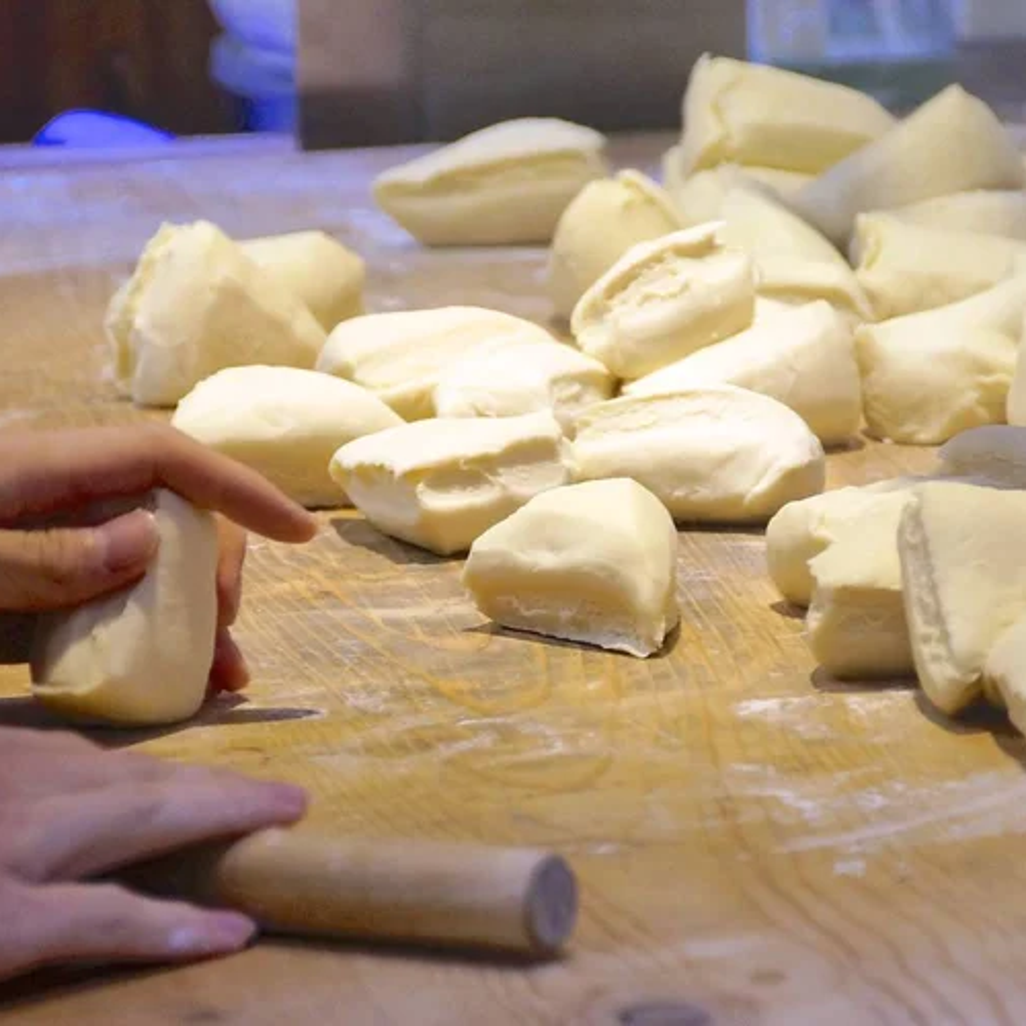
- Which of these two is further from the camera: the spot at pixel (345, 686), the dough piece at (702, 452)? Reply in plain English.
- The farther one is the dough piece at (702, 452).
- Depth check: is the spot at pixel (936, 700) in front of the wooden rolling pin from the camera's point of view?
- no
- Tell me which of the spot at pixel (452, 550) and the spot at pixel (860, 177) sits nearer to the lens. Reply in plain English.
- Looks like the spot at pixel (452, 550).
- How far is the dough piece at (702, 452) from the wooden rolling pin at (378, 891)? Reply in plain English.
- Around 34.0cm.
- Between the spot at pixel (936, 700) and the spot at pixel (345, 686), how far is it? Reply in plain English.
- Just about 17.5cm.
